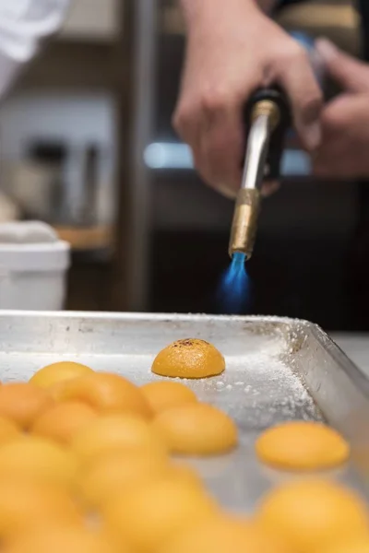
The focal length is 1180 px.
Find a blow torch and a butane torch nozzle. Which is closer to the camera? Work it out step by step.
Blow torch: pixel (264, 152), depth ≈ 90.7 cm
Butane torch nozzle: pixel (244, 222), depth ≈ 79.2 cm
Comparison: 79.2 < 90.7
Closer to the camera: butane torch nozzle
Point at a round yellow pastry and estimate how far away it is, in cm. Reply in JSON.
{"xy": [104, 394], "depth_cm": 66.5}
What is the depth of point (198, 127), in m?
1.106
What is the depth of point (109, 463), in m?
0.589
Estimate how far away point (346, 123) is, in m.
1.281
